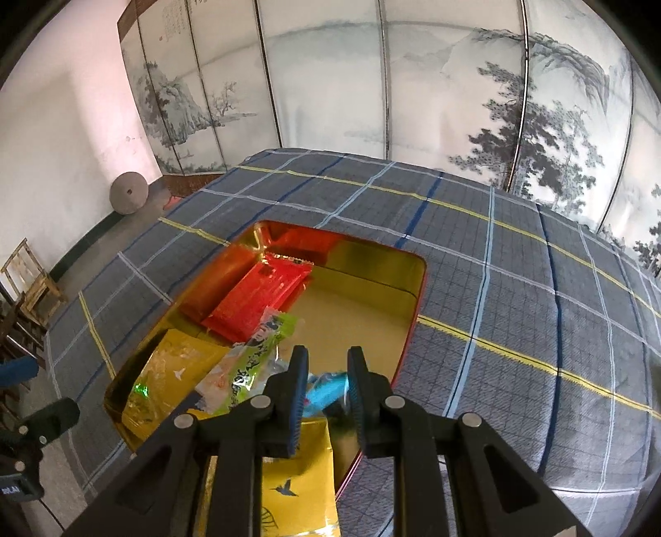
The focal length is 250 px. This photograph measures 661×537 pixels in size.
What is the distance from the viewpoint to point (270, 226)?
0.253 metres

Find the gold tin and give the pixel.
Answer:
[417,284]

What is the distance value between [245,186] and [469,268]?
406mm

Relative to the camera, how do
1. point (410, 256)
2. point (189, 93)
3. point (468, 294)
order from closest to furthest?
point (410, 256)
point (468, 294)
point (189, 93)

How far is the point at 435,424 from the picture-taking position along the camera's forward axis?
0.218ft

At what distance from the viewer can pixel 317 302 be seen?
23.9 cm

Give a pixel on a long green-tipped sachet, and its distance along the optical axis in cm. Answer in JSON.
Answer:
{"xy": [256, 351], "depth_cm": 13.2}

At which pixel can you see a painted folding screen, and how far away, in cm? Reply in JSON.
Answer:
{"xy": [330, 91], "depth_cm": 78.3}

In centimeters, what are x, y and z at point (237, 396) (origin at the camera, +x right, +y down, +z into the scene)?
(-4.6, 5.8, 11.9)

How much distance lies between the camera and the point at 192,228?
0.360 metres

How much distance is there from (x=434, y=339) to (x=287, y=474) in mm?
160

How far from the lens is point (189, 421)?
0.061 meters

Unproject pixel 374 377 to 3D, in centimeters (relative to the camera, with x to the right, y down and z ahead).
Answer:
(1.9, 3.5, 9.0)

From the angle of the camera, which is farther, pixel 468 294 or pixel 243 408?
pixel 468 294

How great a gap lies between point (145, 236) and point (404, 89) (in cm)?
90.7

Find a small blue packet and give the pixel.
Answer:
(326,390)

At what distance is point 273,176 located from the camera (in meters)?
0.458

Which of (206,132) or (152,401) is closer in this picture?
(152,401)

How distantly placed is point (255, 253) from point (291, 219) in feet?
0.333

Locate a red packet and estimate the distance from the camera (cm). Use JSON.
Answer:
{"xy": [258, 301], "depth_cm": 22.5}

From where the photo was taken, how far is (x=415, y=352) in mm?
193

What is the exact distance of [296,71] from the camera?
0.750 meters
